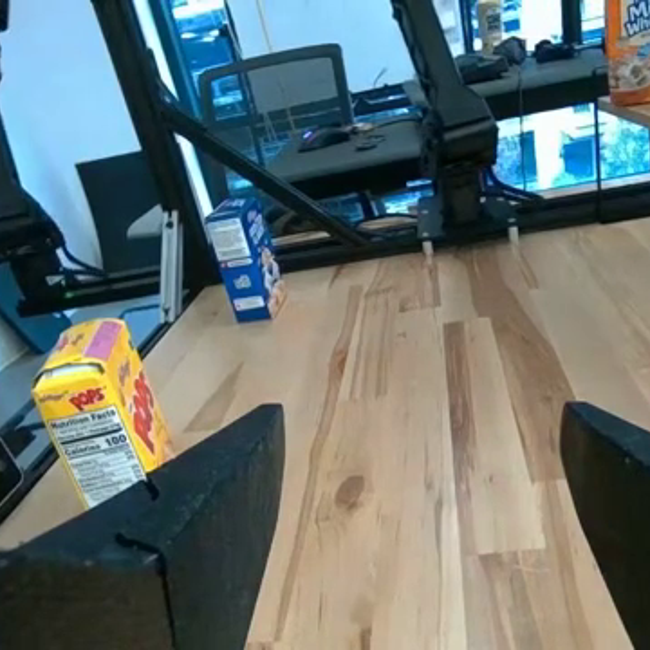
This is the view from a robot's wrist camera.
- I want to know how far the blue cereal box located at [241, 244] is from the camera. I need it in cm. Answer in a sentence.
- The blue cereal box located at [241, 244] lies at roughly 60.8 centimeters from the camera.
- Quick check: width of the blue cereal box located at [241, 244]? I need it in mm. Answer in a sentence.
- For the blue cereal box located at [241, 244], the width is 63 millimeters.
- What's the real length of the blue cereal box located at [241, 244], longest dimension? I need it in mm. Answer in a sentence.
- Along its longest axis, the blue cereal box located at [241, 244] measures 131 millimeters.
